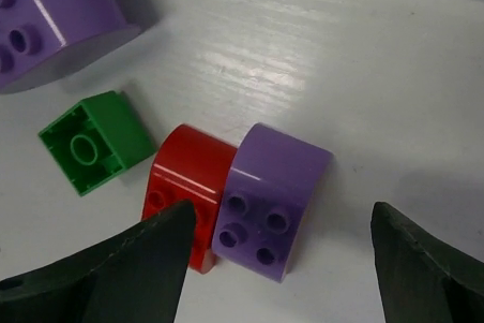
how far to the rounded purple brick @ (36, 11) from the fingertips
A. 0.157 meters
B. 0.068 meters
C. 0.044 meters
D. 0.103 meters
D. 0.103 meters
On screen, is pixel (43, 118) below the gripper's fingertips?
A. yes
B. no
B. no
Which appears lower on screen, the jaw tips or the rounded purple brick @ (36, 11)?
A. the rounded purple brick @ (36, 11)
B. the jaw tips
B. the jaw tips
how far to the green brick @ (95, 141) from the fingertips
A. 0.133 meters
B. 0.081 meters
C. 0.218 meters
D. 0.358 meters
B. 0.081 meters
